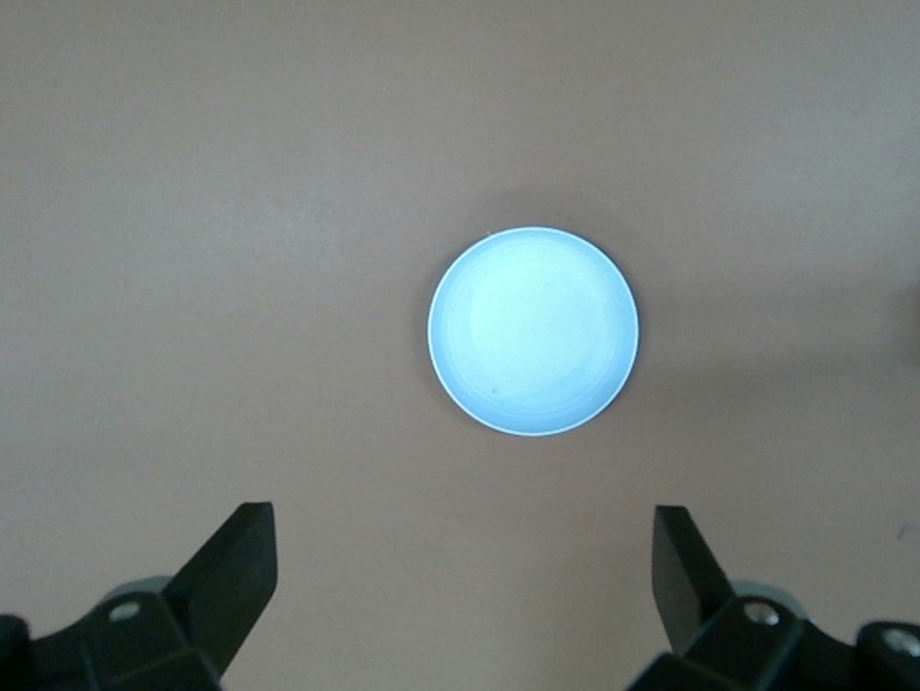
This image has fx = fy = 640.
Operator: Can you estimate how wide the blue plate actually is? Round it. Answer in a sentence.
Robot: It measures about 20 centimetres.
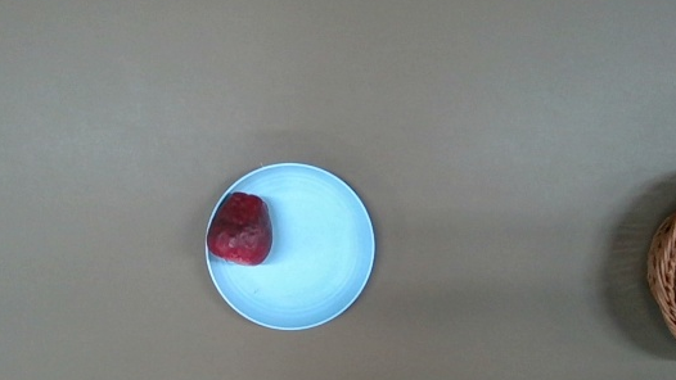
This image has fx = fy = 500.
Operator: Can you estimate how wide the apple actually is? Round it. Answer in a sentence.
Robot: It measures about 6 centimetres.
